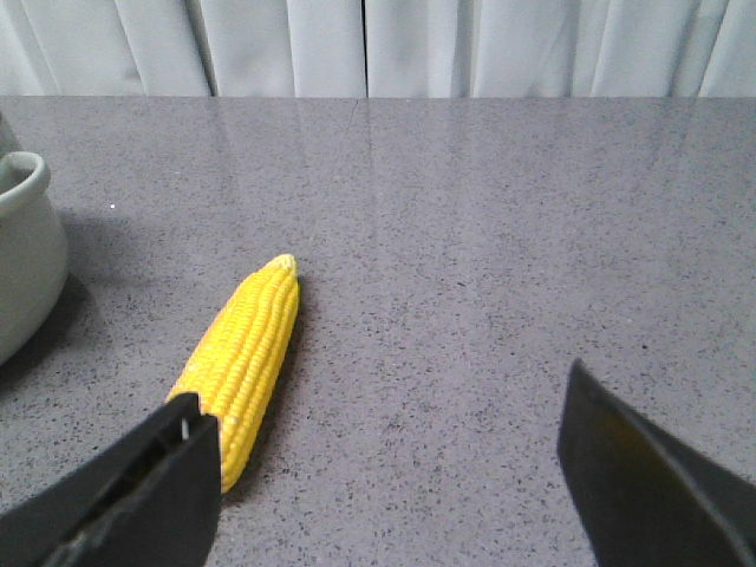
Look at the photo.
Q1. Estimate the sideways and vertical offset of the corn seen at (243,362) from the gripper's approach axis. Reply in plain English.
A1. The sideways and vertical offset from the gripper's axis to the corn seen at (243,362) is 0.075 metres to the left and 0.086 metres down.

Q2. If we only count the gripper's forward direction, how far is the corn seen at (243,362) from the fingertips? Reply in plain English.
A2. Projected onto the approach axis, the distance from the fingertips to the corn seen at (243,362) comes to 0.179 metres.

